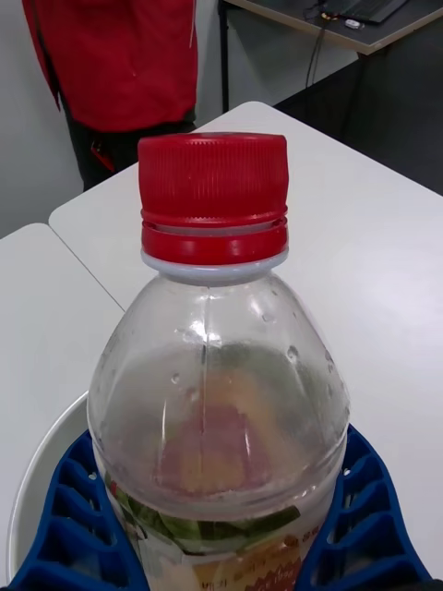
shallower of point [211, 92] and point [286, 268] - Point [286, 268]
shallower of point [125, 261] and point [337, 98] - Point [125, 261]
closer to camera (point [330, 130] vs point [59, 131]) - Point [59, 131]
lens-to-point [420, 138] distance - 6.9 ft
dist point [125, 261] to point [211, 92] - 5.5 ft
